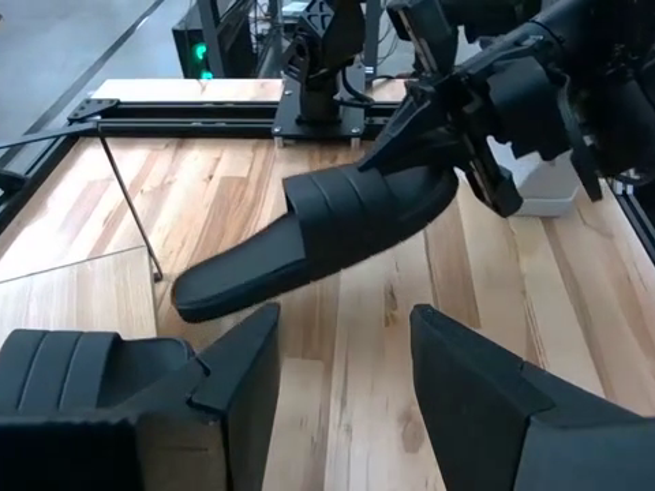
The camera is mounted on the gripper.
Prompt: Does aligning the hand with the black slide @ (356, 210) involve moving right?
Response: Yep

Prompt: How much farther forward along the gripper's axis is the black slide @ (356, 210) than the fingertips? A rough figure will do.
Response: Around 20 cm

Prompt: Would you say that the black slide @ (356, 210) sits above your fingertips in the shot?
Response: Yep

